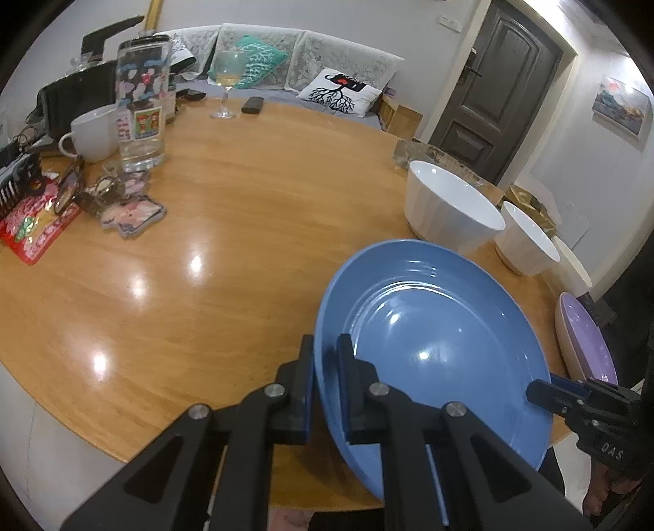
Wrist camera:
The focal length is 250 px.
From the camera's viewpoint, the closer of the spot at x=298, y=475 and the spot at x=455, y=131 is the spot at x=298, y=475.
The camera depth at the spot at x=496, y=382 is 14.8 cm.
From the spot at x=518, y=132 to the spot at x=327, y=403 it is 258.4 cm.
